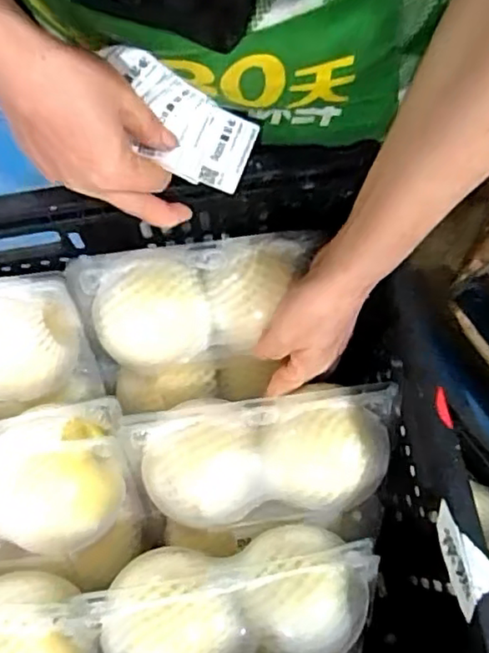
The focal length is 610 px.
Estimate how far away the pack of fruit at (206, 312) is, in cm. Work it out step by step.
Edges: (66, 279), (316, 248)
Actual span ≈ 20.2 cm
Apparent span = √((316 - 66)² + (279 - 248)²) = 252 px
Distance from the camera = focal length · actual span / apparent span = 610 · 20.2 / 252 = 48.9 cm
